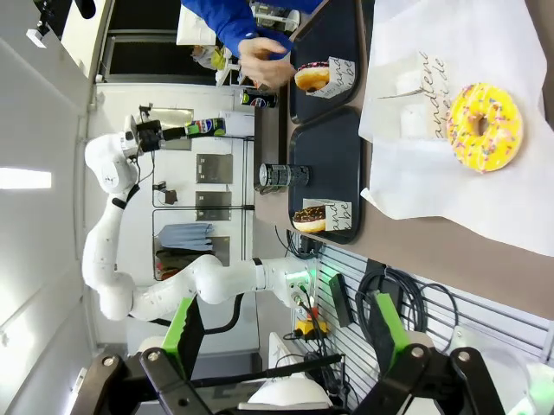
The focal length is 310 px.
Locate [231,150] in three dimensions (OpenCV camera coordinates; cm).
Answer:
(-63.5, -87.8, 422.8)

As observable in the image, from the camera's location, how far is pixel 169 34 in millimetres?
4062

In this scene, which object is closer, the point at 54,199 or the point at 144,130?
the point at 144,130

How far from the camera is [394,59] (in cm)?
40.3

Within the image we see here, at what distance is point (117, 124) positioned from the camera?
377.5 centimetres

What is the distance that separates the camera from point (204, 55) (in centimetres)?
357.5

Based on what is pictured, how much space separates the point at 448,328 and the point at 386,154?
1.161 ft

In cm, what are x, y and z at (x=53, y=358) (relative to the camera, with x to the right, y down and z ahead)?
(-224.1, 144.7, 231.0)

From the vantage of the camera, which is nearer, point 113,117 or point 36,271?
point 36,271

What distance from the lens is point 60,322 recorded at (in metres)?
2.614

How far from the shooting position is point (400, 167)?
413 mm

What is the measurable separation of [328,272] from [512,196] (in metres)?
0.757

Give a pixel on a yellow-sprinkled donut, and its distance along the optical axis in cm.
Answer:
(482, 127), 27.4 cm

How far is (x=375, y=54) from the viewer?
442 millimetres

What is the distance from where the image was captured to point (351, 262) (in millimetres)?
848

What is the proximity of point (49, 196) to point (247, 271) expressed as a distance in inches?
111.79

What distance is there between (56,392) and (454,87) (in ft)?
11.811

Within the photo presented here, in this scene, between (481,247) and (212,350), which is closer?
(481,247)
